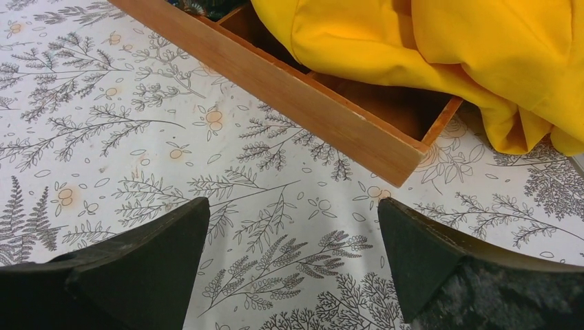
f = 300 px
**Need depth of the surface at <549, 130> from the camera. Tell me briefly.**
The z-distance from the camera to the surface at <549, 130> is 21.1 centimetres.

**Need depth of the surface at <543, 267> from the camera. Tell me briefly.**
The z-distance from the camera to the surface at <543, 267> is 6.4 centimetres.

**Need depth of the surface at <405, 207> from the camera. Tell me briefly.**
The z-distance from the camera to the surface at <405, 207> is 12.5 centimetres.

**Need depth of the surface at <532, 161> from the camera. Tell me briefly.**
The z-distance from the camera to the surface at <532, 161> is 22.3 centimetres.

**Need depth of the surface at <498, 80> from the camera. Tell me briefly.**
The z-distance from the camera to the surface at <498, 80> is 15.8 centimetres.

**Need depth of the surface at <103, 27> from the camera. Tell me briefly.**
The z-distance from the camera to the surface at <103, 27> is 29.0 centimetres.

